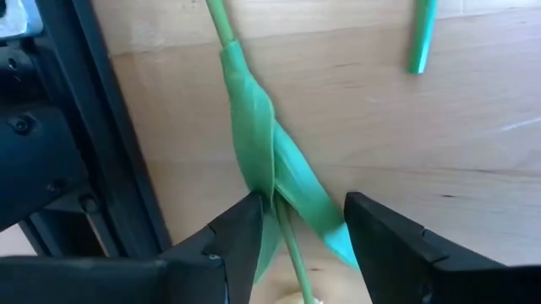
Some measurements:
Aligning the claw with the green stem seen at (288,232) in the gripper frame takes 0.3cm left and 1.7cm down.
